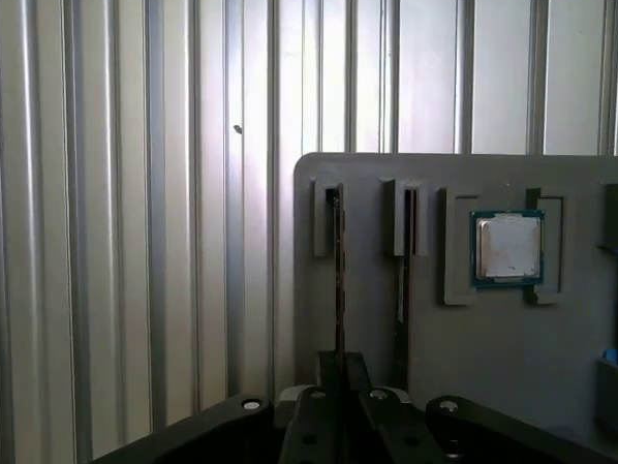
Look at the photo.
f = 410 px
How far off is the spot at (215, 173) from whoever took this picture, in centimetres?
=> 20.8 centimetres
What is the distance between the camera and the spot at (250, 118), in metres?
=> 0.208 metres
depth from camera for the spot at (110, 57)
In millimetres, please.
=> 204 millimetres
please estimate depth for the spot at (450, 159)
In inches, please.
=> 8.0 inches
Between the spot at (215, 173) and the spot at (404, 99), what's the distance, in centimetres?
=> 10.4 centimetres
